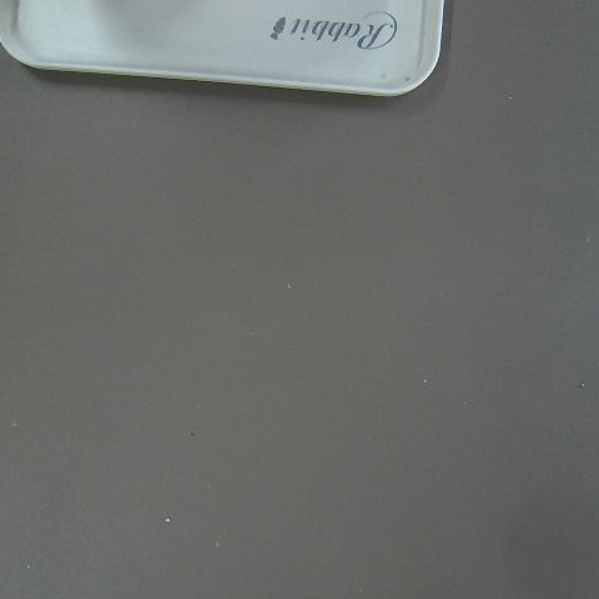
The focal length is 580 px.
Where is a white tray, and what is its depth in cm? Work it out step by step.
Position in the image: (355, 46)
Endpoints: (5, 47), (438, 47)
Span in the image = 438 - 5 = 433 px
Real span: about 30.3 cm
Distance = focal length * real span / span in the image = 580 * 30.3 / 433 = 40.6 cm
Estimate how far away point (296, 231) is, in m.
0.407
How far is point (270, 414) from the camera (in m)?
0.404
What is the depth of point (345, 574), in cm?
40.0
